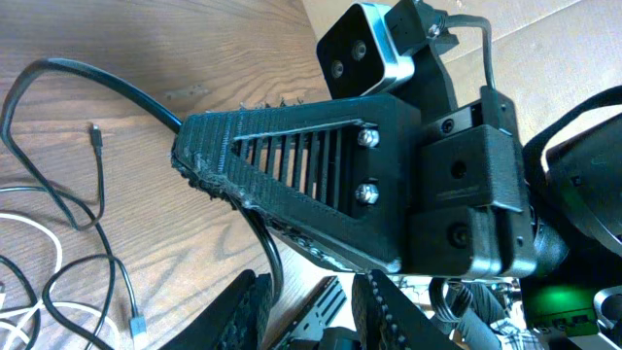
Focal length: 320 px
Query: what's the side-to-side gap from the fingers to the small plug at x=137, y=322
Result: Left: 0.208 metres.
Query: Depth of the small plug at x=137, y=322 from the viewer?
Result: About 0.372 metres.
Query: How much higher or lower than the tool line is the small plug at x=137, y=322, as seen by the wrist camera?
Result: Down: 0.248 metres.
